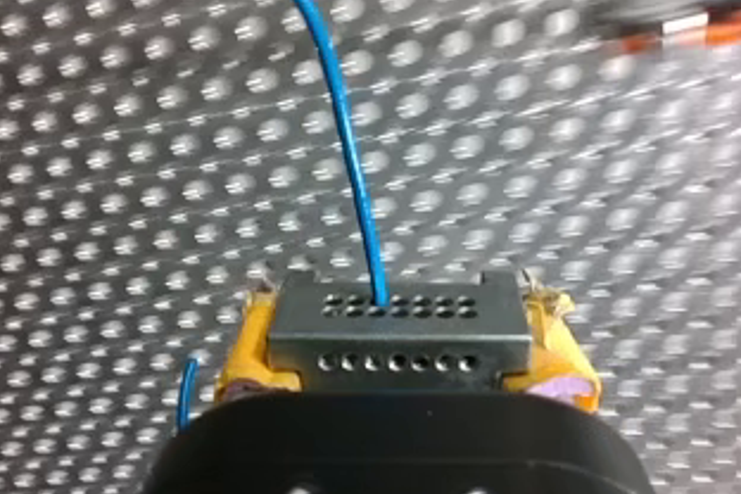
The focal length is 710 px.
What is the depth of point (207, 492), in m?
0.074
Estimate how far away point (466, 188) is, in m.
0.301
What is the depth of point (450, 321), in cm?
12.1
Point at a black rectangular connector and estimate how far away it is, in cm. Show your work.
Pixel: (445, 340)
Endpoints: (269, 333), (528, 330)
Span in pixels = sqrt((528 - 269)^2 + (333 - 330)^2) = 259 px
Actual span ≈ 4.3 cm
Depth = focal length * actual span / span in pixels = 710 * 4.3 / 259 = 11.8 cm
